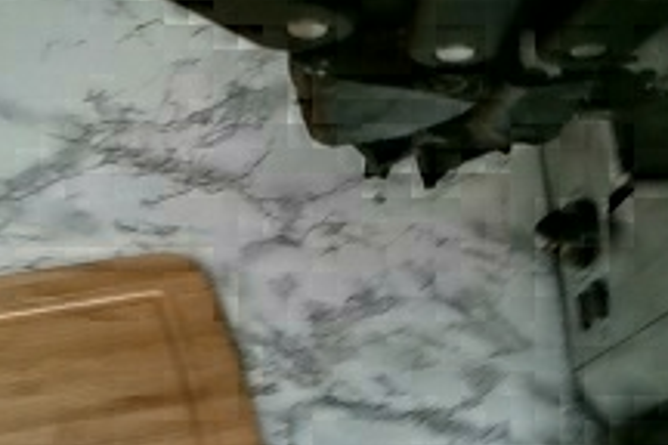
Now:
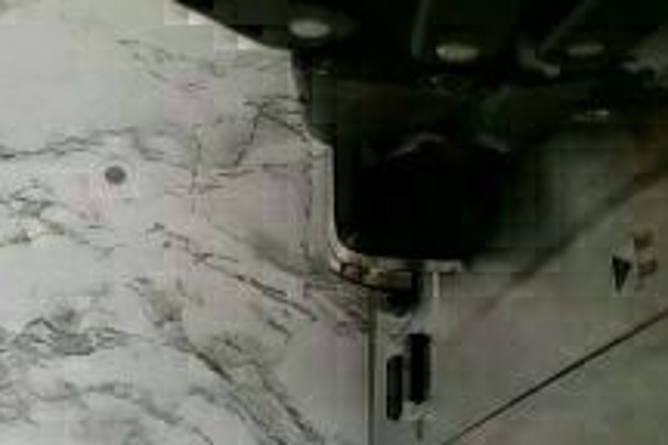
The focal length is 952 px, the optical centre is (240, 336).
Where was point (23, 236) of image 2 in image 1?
[332, 247]
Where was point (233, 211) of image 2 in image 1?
[456, 209]
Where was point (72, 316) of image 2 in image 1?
[371, 292]
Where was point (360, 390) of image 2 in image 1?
[553, 312]
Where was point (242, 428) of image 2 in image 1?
[483, 344]
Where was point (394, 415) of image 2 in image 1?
[585, 326]
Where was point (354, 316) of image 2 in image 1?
[542, 265]
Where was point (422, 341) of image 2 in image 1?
[599, 286]
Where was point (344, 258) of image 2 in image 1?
[548, 244]
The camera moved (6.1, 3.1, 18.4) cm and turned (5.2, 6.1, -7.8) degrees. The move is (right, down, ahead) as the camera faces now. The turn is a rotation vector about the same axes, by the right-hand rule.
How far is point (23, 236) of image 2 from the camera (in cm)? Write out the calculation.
Same point in image 1: (332, 247)
Lens distortion: small
With the camera's turn undone = (332, 247) rotated by (-5.2, -6.1, 7.8) degrees = (236, 340)
Disparity in x = 236 − 23 = 213 px
Pixels from centre = 236 − 240 = -4 px
Depth = (focal length × move right − pixels from centre × move ahead) / disparity = (952 × 6.1 − (-4) × 18.4) / 213 = (5807.2 − (-73.6)) / 213 = 5880.8 / 213 = 27.6 cm
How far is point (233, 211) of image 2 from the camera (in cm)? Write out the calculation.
Same point in image 1: (456, 209)
Lens distortion: small
With the camera's turn undone = (456, 209) rotated by (-5.2, -6.1, 7.8) degrees = (360, 320)
Disparity in x = 360 − 233 = 127 px
Pixels from centre = 360 − 240 = 120 px
Depth = (focal length × move right − pixels from centre × move ahead) / disparity = (952 × 6.1 − 120 × 18.4) / 127 = (5807.2 − 2208) / 127 = 3599.2 / 127 = 28.3 cm
